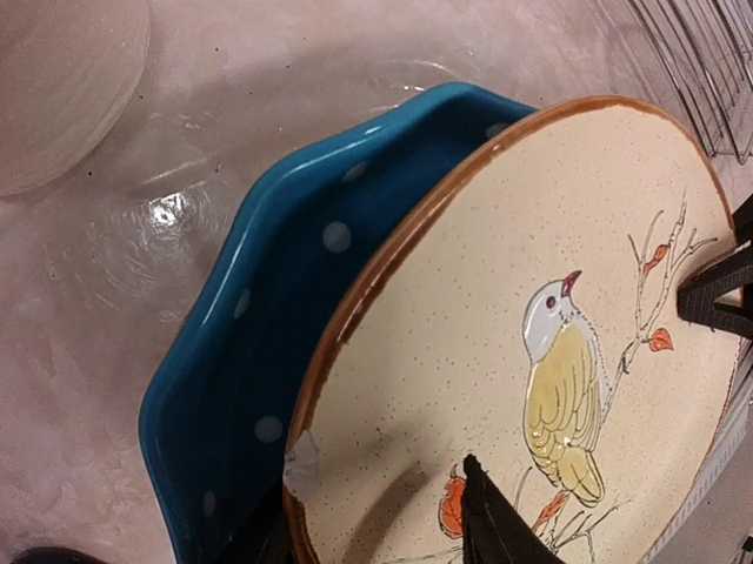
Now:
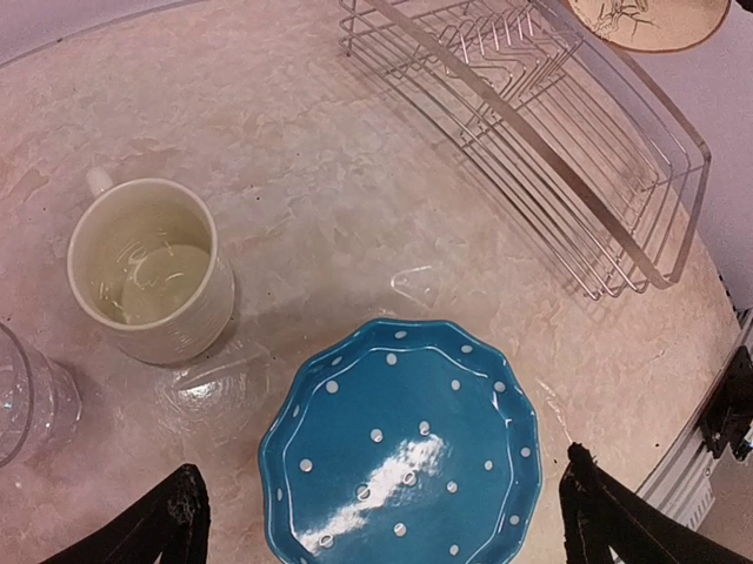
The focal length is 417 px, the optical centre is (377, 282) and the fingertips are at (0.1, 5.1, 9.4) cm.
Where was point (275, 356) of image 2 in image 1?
[219, 166]
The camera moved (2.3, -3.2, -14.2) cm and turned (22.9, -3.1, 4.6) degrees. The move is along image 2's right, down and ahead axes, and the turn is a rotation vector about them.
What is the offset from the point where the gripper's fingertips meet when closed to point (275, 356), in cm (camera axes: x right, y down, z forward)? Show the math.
Same point in image 1: (219, 166)
Lens distortion: too large to triangulate
Depth ≈ 28.4 cm
Right of the camera ≈ -7.2 cm
Down from the camera ≈ 5.2 cm
Offset = (right, down, depth) − fingertips = (-7.2, 5.2, 28.4) − (0.1, 5.1, 9.4) = (-7.3, 0.1, 19.0) cm
Between the fingers? no
